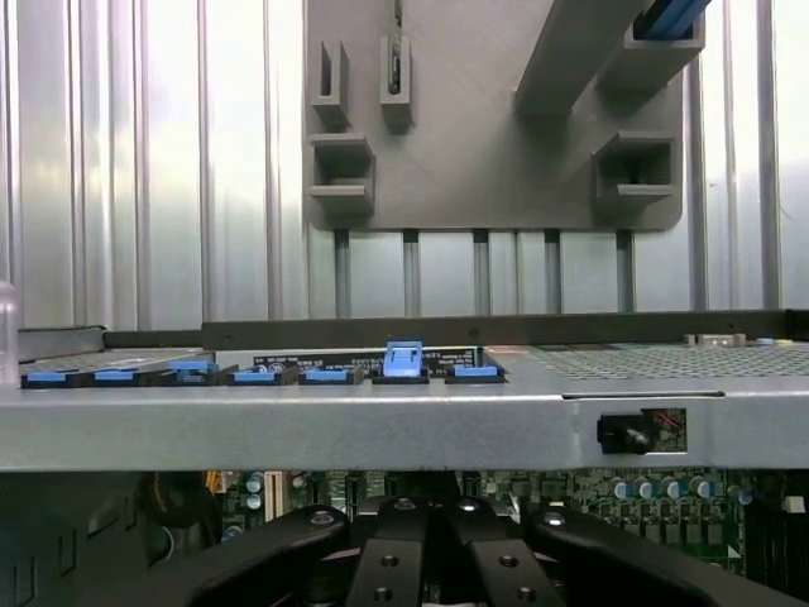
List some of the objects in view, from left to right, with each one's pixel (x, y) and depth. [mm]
- blue tool: [491, 373]; 134 mm
- gray plastic tool holder: [534, 114]; 276 mm
- metal server chassis: [542, 417]; 112 mm
- green circuit board: [699, 514]; 253 mm

